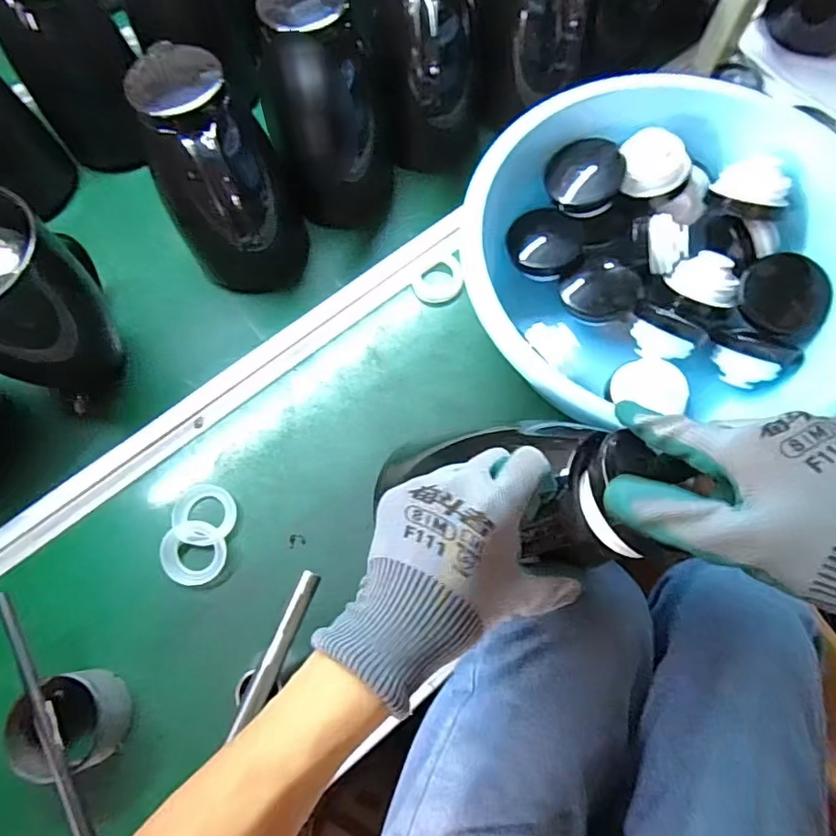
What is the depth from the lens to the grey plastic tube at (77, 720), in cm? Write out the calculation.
Edges: (4, 727), (131, 727)
Real size across the line of sight: about 10.3 cm
Apparent size = 131 - 4 = 127 px
Focal length: about 550 px
Depth = focal length * real size / apparent size = 550 * 10.3 / 127 = 44.6 cm
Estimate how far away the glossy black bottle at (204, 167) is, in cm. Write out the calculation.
Edges: (160, 42), (268, 292)
Real size across the line of sight: about 27.3 cm
Apparent size = sqrt((268 - 160)^2 + (292 - 42)^2) = 272 px
Depth = focal length * real size / apparent size = 550 * 27.3 / 272 = 55.2 cm
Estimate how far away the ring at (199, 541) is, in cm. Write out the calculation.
Edges: (158, 553), (227, 553)
Real size across the line of sight: about 6.5 cm
Apparent size = 227 - 158 = 69 px
Depth = focal length * real size / apparent size = 550 * 6.5 / 69 = 51.8 cm
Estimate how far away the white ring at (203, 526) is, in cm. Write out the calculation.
Edges: (171, 514), (237, 514)
Real size across the line of sight: about 6.4 cm
Apparent size = 237 - 171 = 66 px
Depth = focal length * real size / apparent size = 550 * 6.4 / 66 = 53.3 cm
